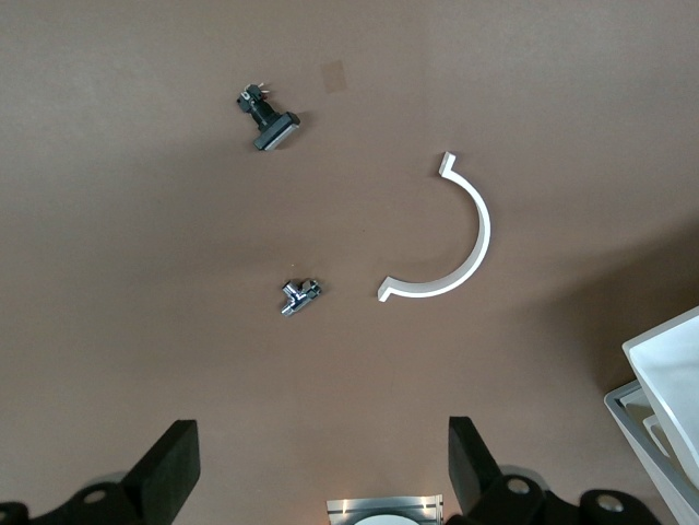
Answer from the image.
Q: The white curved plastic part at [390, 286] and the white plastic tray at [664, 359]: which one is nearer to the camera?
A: the white plastic tray
